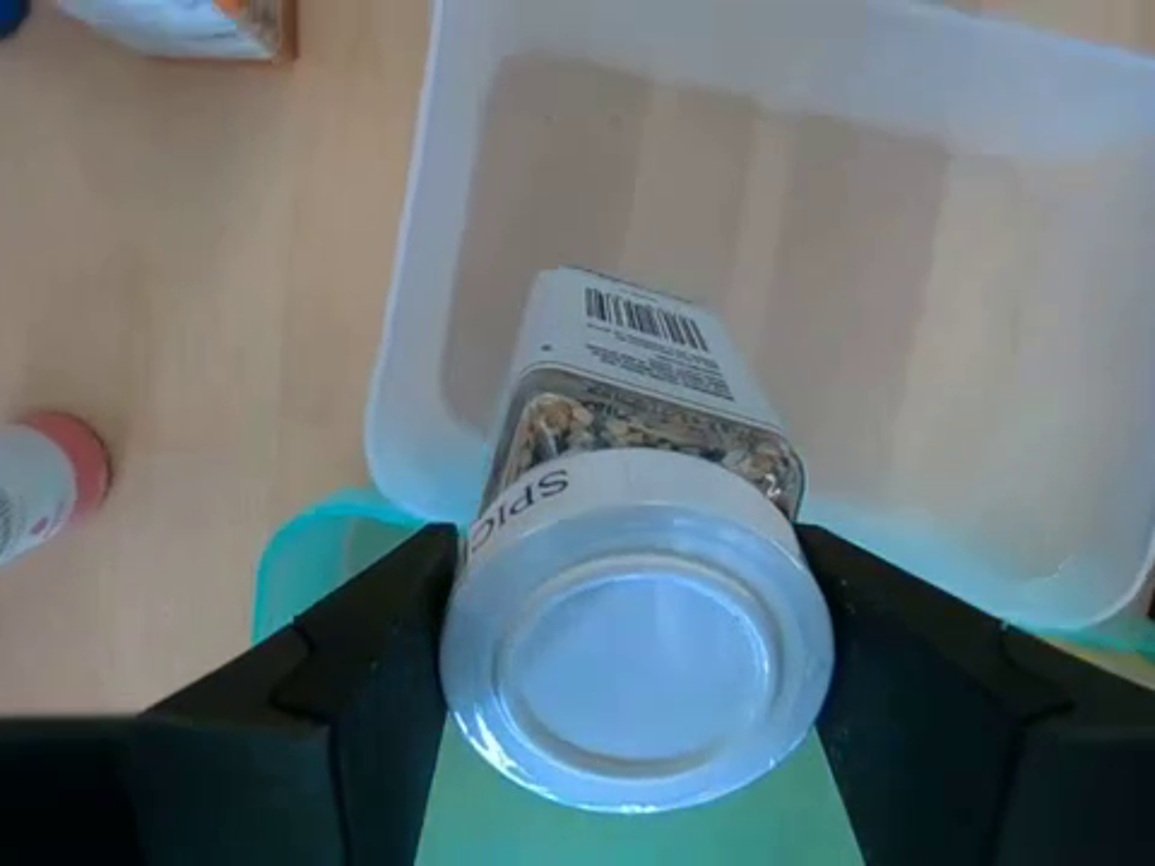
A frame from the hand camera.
will need to grip the white lid at pixel (636, 641), how wide is it
Use inches.
1.7

What's the camera depth reading for the white lid at pixel (636, 641)? Use inches.
3.4

